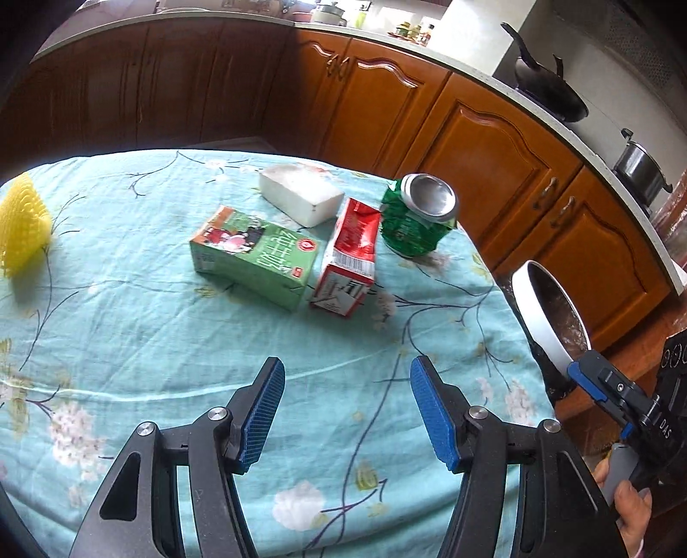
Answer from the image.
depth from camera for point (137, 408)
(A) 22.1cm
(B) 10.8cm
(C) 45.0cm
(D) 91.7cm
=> B
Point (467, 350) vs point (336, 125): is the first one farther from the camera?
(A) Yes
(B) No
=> B
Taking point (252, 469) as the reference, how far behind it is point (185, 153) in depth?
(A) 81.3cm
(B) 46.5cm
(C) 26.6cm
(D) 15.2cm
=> D
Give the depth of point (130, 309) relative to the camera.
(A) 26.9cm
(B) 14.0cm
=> B
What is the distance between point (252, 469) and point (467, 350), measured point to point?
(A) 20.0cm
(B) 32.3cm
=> A
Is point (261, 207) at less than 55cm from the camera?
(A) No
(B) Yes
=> B
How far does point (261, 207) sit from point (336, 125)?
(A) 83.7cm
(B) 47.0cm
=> A
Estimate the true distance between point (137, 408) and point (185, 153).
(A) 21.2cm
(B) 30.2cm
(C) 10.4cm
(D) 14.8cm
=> B
